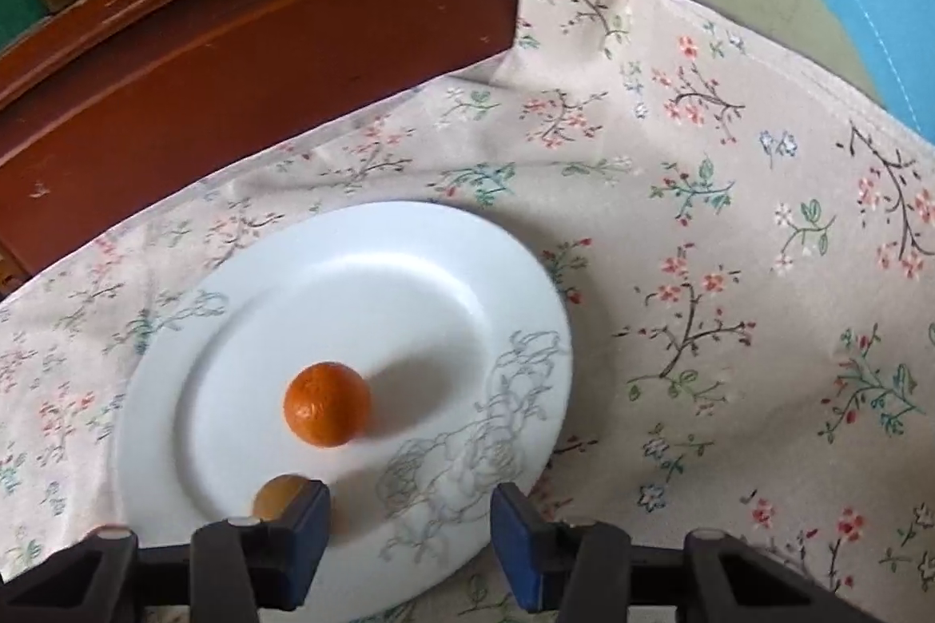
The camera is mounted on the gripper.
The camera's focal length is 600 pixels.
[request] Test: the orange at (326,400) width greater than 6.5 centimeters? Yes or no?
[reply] No
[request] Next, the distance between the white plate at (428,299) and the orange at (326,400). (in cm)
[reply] 7.4 centimeters
